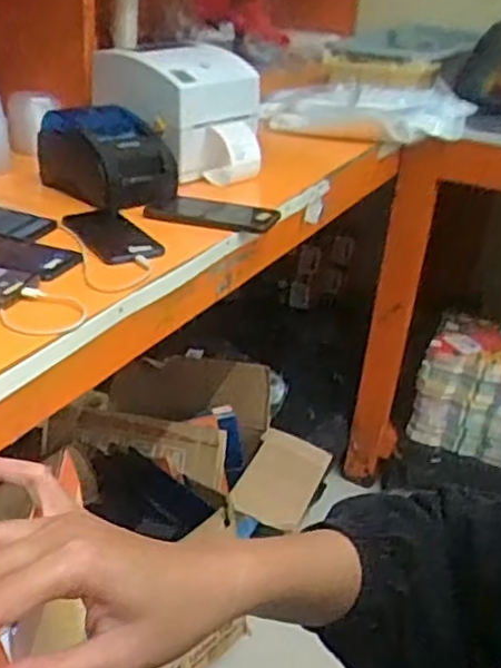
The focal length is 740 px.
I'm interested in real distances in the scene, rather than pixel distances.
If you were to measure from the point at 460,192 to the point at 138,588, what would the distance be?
1.37 m

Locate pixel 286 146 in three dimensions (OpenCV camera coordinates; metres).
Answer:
(0.059, -0.318, 1.349)

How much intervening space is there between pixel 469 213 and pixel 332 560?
4.311 feet

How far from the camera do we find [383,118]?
1413mm

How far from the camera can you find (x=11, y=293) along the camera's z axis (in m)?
0.77

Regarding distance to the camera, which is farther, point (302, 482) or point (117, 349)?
point (302, 482)

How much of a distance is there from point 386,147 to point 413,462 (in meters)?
0.77

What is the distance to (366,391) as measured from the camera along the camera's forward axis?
185.6 centimetres

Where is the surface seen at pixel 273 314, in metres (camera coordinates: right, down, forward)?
(0.068, -0.055, 2.392)

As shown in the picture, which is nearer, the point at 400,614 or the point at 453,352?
the point at 400,614

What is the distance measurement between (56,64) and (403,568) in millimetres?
1257

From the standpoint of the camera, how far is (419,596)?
39.4 centimetres

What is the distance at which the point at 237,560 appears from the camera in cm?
33.3

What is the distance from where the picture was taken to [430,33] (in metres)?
1.86

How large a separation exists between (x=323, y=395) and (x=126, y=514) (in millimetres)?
803

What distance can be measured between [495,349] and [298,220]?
70.8 centimetres

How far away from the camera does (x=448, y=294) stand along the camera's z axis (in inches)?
70.95

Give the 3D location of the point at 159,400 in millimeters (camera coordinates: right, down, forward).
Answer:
(-196, 144, 1583)

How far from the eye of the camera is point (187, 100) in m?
1.12

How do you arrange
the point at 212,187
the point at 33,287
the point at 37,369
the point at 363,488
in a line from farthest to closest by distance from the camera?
1. the point at 363,488
2. the point at 212,187
3. the point at 33,287
4. the point at 37,369

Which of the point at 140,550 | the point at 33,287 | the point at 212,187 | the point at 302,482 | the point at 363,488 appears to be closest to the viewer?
the point at 140,550

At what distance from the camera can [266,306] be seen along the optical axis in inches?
92.58

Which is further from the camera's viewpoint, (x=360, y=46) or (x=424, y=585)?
(x=360, y=46)
